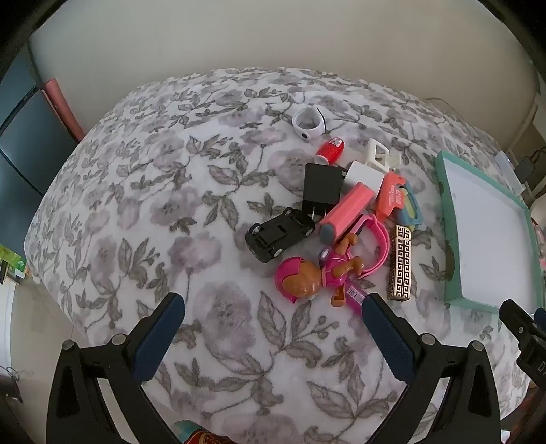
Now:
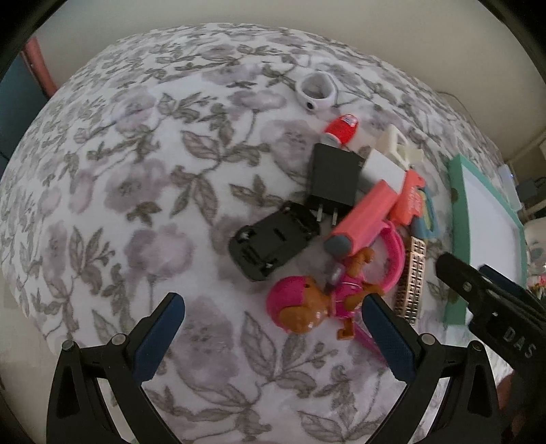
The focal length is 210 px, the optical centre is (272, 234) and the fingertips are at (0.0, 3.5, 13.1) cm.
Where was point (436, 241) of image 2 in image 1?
[426, 229]
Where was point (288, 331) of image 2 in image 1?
[294, 303]
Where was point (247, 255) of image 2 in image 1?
[258, 242]
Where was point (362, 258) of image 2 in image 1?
[347, 241]
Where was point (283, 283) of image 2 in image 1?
[286, 262]
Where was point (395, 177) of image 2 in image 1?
[373, 179]
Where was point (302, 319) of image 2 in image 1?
[298, 284]
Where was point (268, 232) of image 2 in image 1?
[273, 227]
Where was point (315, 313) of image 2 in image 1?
[311, 284]
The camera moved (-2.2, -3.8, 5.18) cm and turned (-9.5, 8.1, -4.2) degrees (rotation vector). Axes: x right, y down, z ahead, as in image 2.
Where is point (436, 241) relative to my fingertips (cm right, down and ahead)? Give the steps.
Same point in image 1: (426, 229)
Lens distortion: too large to triangulate
Estimated depth ≈ 18.2 cm
Right of the camera ≈ 18.4 cm
Down from the camera ≈ 0.7 cm
Offset = (right, down, depth) − fingertips = (18.4, 0.7, 18.2) − (0.0, 3.5, 13.1) = (18.4, -2.8, 5.1) cm
Between the fingers? no
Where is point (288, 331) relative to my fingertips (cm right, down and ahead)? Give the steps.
Same point in image 1: (294, 303)
Lens distortion: small
Corrected for the turn = (294, 303) rotated by (9.5, -8.1, 4.2) degrees = (260, 266)
Parallax in y = 266 − 331 = -65 px
Pixels from centre = 266 − 234 = 32 px
Depth = (focal length × move down − pixels from centre × move ahead) / parallax = (210 × (-3.8) − 32 × 5.18) / (-65) = (-798 − 165.76) / (-65) = -963.76 / (-65) = 14.8 cm
Right of the camera ≈ 1.2 cm
Down from the camera ≈ 7.3 cm
Offset = (right, down, depth) − fingertips = (1.2, 7.3, 14.8) − (0.0, 3.5, 13.1) = (1.2, 3.8, 1.7) cm
Between the fingers? no
